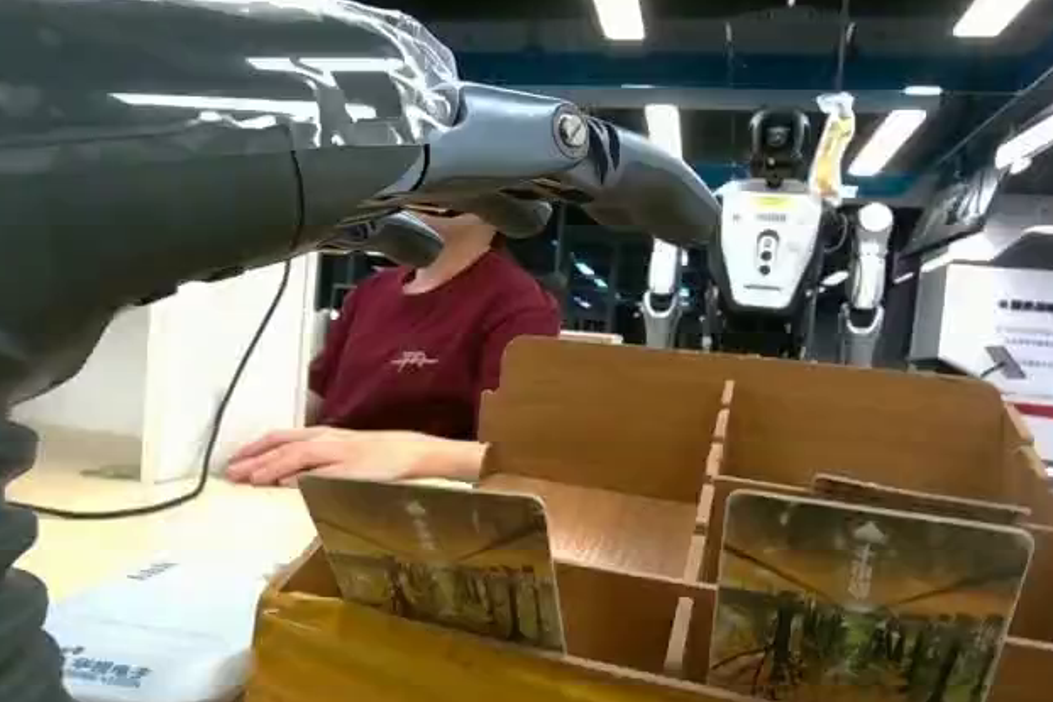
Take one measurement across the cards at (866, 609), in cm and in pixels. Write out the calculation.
Real span ≈ 5.7 cm
Edge pixels: (717, 579), (1004, 637)
Span in the image = √((1004 - 717)² + (637 - 579)²) = 293 px
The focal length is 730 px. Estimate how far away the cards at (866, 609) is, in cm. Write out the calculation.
Depth = focal length × real span / span in the image = 730 × 5.7 / 293 = 14.2 cm
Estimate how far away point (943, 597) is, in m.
0.143
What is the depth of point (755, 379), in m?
0.285
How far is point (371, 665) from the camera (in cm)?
17.0
